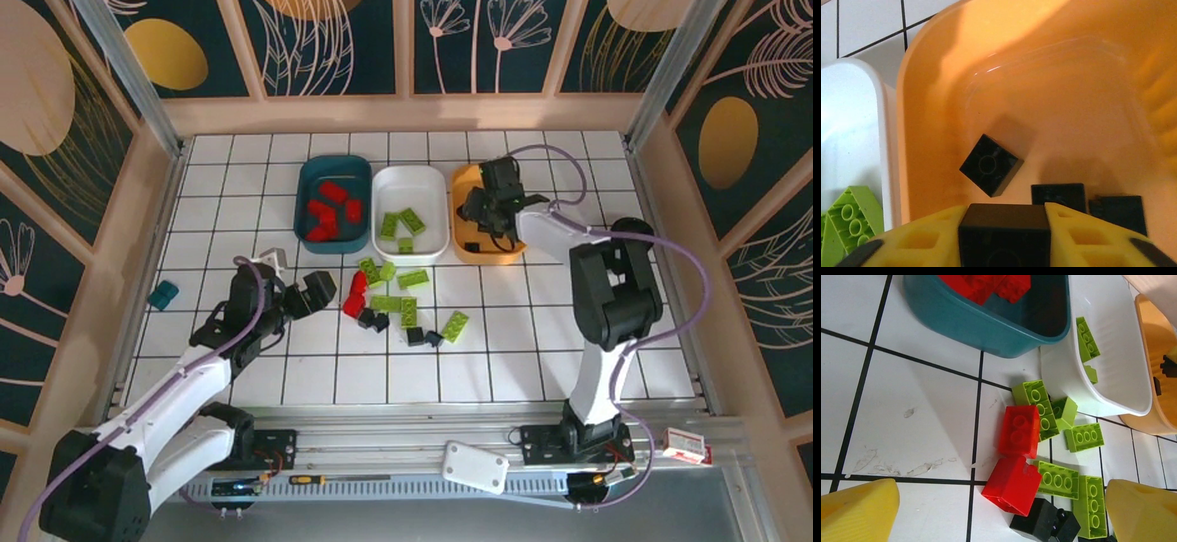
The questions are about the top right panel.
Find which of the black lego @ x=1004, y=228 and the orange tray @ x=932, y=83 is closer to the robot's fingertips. black lego
